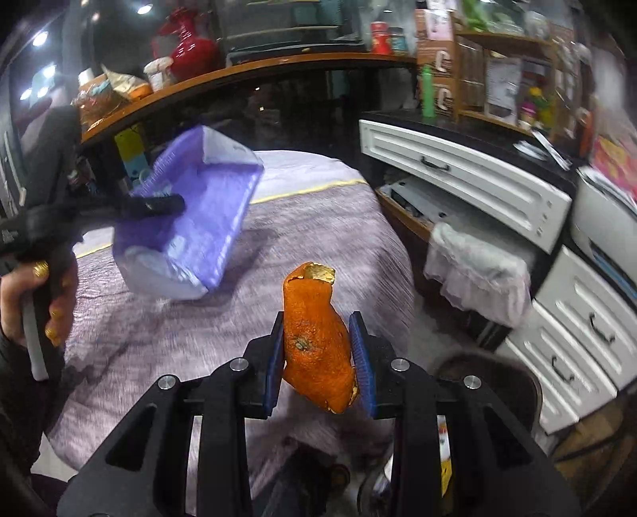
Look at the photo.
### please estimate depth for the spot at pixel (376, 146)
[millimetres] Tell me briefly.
844 millimeters from the camera.

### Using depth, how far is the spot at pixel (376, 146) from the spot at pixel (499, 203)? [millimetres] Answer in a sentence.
It's about 519 millimeters.

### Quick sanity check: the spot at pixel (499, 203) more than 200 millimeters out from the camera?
Yes.

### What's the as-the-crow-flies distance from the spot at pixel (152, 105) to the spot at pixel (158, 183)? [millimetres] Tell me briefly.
About 671 millimeters apart.

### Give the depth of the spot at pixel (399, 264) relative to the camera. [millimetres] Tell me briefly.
Looks like 295 millimeters.

